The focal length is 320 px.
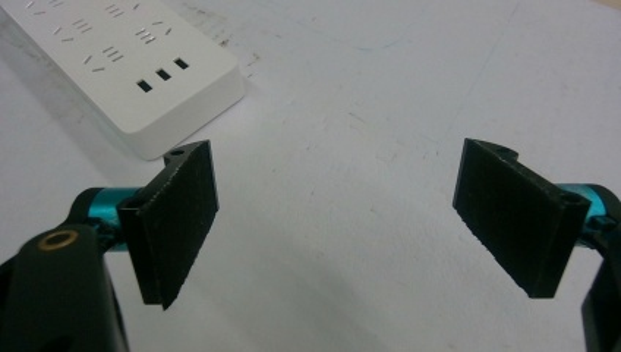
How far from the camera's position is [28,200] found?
19.0cm

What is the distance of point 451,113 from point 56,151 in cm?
27.0

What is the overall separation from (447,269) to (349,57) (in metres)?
0.17

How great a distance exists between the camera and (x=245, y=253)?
0.585ft

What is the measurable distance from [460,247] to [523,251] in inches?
4.16

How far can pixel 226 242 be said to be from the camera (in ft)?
0.59

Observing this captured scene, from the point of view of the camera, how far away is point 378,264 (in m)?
0.18

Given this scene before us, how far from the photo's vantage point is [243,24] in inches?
10.82

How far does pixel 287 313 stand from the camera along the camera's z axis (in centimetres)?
16.3

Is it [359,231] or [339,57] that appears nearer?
[359,231]

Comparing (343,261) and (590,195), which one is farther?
(343,261)

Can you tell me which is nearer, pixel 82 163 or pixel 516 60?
pixel 82 163

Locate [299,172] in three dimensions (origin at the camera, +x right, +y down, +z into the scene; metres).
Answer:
(-0.006, -0.003, 0.204)

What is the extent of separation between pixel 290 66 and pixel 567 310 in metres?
0.23

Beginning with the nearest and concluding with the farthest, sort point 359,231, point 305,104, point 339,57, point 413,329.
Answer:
point 413,329 → point 359,231 → point 305,104 → point 339,57

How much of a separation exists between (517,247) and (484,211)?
0.048 feet

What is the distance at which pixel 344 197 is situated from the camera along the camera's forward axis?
0.643ft

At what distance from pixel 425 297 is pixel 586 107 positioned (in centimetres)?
18.9

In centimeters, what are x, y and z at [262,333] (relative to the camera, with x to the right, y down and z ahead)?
(-2.3, 7.8, 15.8)

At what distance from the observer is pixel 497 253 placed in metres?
0.09

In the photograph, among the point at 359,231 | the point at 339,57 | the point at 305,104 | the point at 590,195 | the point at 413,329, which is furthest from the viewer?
the point at 339,57

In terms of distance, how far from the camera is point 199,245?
9.7 cm

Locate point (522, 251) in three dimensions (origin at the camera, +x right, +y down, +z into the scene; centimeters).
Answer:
(5.5, 1.9, 8.2)
